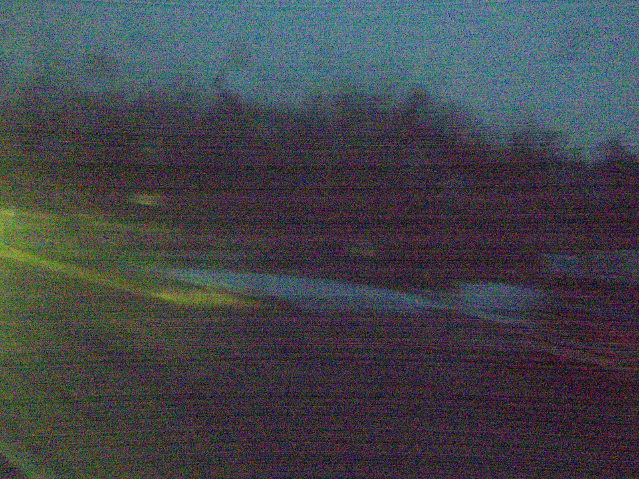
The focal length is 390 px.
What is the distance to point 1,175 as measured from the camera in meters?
38.6

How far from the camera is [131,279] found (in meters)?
7.64

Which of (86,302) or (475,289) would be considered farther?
(475,289)

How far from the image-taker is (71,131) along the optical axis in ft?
32.6

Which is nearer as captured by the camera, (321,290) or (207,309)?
(207,309)

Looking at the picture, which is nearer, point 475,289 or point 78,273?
point 78,273

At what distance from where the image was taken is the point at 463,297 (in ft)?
45.0

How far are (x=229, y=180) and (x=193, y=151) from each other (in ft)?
45.4

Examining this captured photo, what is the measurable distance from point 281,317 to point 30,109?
7533 millimetres

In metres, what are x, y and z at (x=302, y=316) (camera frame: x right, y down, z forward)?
(-0.33, 1.45, 7.68)

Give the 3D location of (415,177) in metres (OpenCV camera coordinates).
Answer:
(3.87, -2.42, 16.23)

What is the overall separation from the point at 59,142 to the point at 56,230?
7.40 feet

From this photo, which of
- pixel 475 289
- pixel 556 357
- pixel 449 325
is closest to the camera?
pixel 556 357

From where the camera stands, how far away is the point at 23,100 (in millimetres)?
8953

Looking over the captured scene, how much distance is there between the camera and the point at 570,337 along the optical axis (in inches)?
192

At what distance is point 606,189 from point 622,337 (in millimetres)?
45457

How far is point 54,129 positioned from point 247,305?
675cm

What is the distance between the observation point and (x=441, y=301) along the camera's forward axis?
12.1 m

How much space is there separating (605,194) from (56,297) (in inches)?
1910

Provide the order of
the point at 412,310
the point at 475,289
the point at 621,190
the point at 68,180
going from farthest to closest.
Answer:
the point at 621,190 > the point at 475,289 > the point at 68,180 > the point at 412,310

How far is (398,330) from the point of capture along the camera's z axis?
284 inches

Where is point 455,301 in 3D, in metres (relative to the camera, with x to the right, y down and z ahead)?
(4.26, 1.88, 12.58)

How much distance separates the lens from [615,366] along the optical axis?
14.9 feet
